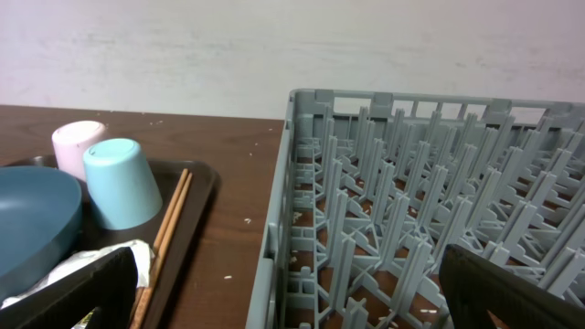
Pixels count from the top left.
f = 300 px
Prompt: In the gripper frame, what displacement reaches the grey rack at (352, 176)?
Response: right: 8.9 cm; down: 12.7 cm; forward: 31.5 cm

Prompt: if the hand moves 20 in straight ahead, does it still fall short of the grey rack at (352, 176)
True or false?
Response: false

